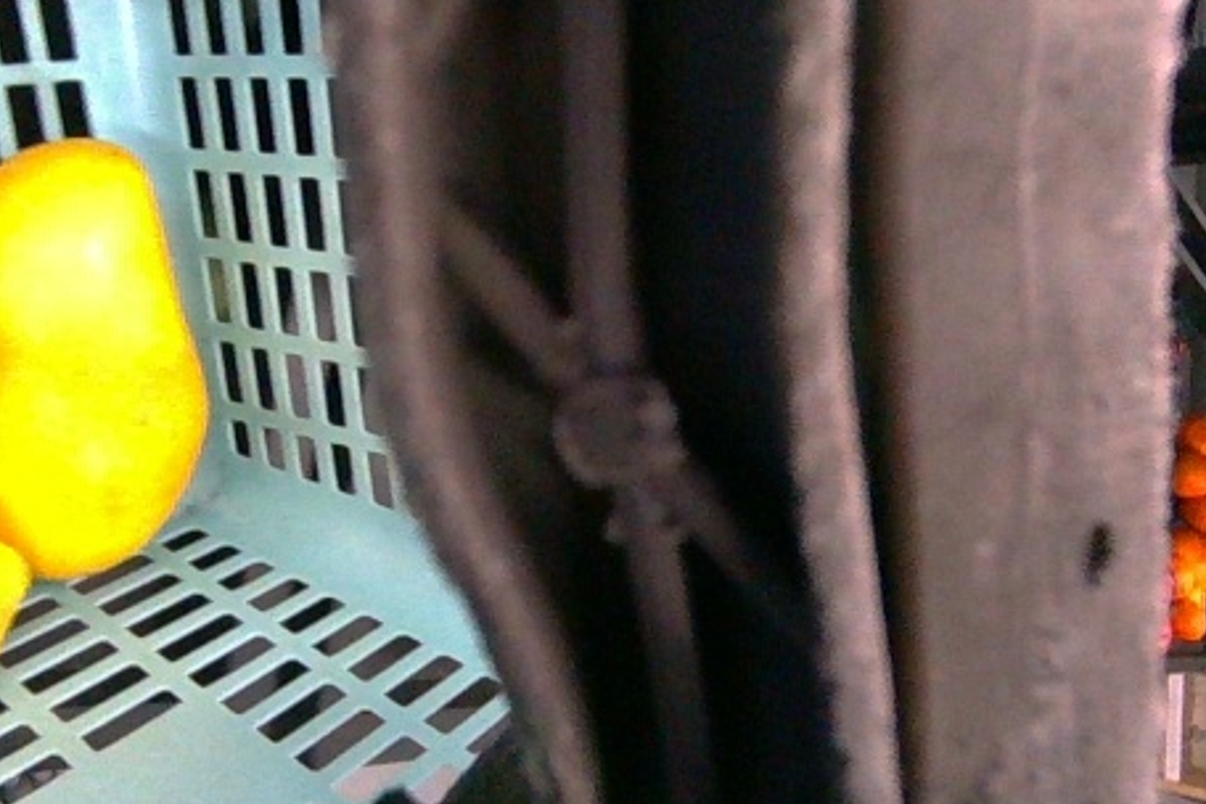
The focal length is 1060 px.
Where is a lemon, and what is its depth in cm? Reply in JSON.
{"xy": [67, 371], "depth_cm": 25.0}
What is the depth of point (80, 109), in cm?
29.7
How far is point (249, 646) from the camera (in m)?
0.281
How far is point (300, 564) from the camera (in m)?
0.315
